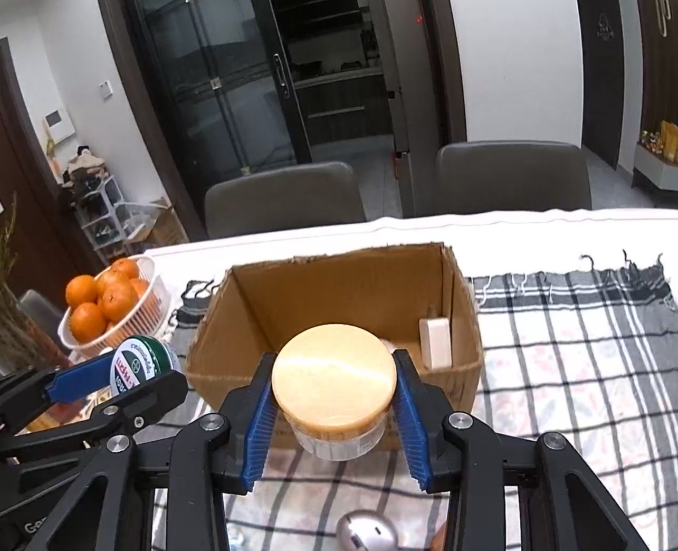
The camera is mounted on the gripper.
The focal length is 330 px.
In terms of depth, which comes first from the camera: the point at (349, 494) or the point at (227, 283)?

The point at (349, 494).

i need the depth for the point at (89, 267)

156.4 cm.

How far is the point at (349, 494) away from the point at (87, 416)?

44.3 cm.

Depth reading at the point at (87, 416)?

38.2 cm.

